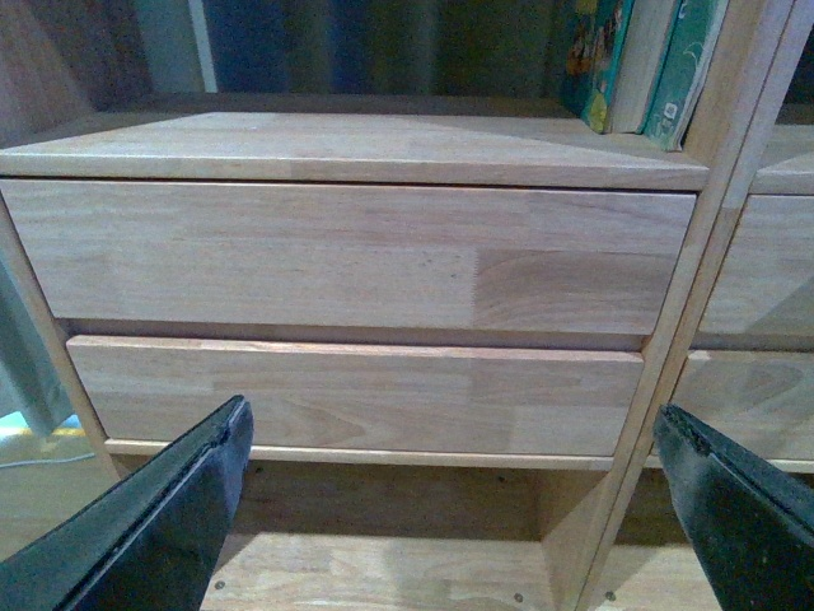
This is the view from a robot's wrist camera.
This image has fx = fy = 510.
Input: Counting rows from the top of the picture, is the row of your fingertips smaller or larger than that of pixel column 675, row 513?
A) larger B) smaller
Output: B
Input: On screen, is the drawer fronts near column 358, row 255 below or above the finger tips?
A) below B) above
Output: B
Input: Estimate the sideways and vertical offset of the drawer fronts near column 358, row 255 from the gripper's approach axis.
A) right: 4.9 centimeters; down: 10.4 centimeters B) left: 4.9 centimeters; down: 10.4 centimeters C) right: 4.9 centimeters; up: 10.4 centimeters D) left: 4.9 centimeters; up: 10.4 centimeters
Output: B
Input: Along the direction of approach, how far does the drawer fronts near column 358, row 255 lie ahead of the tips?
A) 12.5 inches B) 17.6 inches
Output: A
